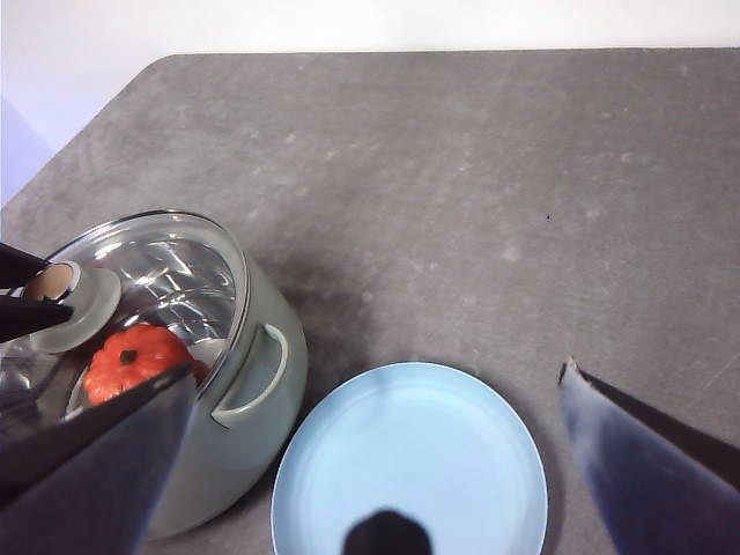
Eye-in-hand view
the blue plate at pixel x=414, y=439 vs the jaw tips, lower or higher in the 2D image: Lower.
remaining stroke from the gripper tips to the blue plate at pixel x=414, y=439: 22 cm.
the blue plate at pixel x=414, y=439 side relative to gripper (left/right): Right.
